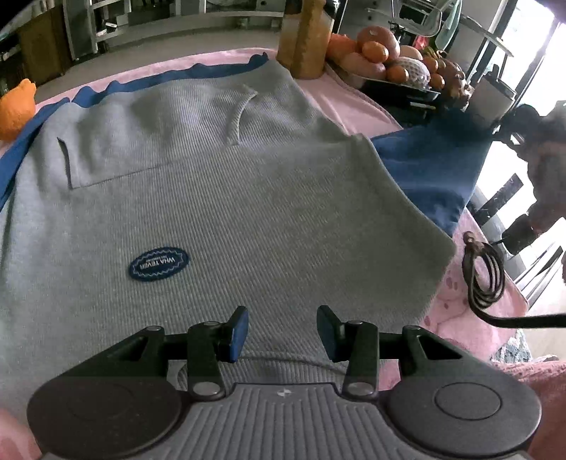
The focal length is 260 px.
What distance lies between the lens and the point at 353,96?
34.6cm

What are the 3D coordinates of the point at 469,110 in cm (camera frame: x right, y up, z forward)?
(34.3, 25.8, 35.2)

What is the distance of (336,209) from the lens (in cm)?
22.4

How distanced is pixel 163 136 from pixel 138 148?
0.102 feet

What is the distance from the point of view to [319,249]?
0.21 metres

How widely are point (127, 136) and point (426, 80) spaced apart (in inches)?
18.49

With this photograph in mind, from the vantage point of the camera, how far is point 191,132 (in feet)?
0.85

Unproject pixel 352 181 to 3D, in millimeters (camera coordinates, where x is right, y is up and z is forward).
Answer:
(62, 63, 237)

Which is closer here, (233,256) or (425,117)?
(233,256)

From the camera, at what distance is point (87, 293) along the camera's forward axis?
0.549 feet

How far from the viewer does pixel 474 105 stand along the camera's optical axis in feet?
1.11

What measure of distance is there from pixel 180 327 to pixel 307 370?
0.09 meters

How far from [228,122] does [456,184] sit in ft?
0.92

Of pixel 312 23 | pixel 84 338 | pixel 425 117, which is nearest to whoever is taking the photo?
pixel 84 338

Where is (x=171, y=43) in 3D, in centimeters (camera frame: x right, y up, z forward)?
(-83.0, 148.9, 133.3)

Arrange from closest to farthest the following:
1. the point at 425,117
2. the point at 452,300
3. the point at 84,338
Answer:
the point at 84,338
the point at 452,300
the point at 425,117

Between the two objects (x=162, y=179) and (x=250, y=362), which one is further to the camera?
(x=162, y=179)

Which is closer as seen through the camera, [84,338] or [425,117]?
[84,338]

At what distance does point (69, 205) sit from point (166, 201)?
0.366 feet

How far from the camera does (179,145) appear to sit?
24.7 centimetres

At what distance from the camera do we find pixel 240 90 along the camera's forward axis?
312 mm

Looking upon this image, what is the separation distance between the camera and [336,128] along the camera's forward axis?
276 millimetres

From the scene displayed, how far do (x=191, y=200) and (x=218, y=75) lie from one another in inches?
10.04
